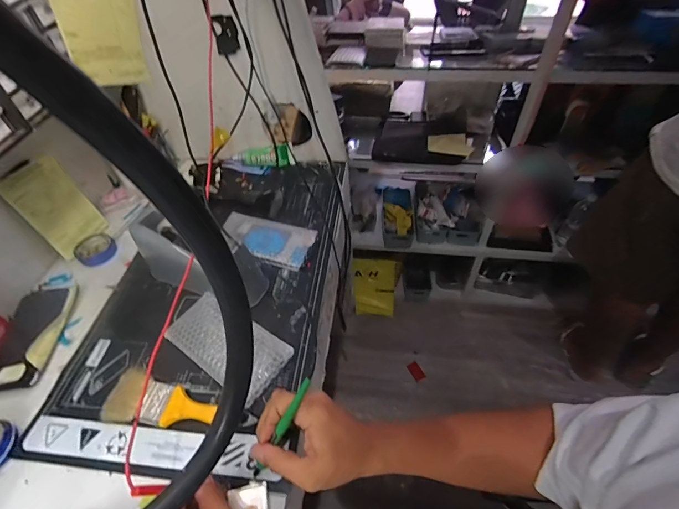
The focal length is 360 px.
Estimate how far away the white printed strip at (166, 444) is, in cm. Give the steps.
Opposite edges: (23, 449), (280, 477)
True size ≈ 30.3 cm
Size in pixels = √((280 - 23)² + (477 - 449)²) = 259 px
Distance from the camera = focal length · true size / size in pixels = 360 · 30.3 / 259 = 42.1 cm
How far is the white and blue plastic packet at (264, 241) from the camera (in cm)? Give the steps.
Opposite edges: (222, 225), (311, 246)
True size ≈ 15.7 cm
Size in pixels = √((311 - 222)² + (246 - 225)²) = 91 px
Distance from the camera = focal length · true size / size in pixels = 360 · 15.7 / 91 = 62.1 cm
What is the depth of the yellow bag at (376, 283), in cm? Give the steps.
Opposite edges: (376, 258), (376, 315)
True size ≈ 21.6 cm
Size in pixels = 315 - 258 = 57 px
Distance from the camera = focal length · true size / size in pixels = 360 · 21.6 / 57 = 136.4 cm
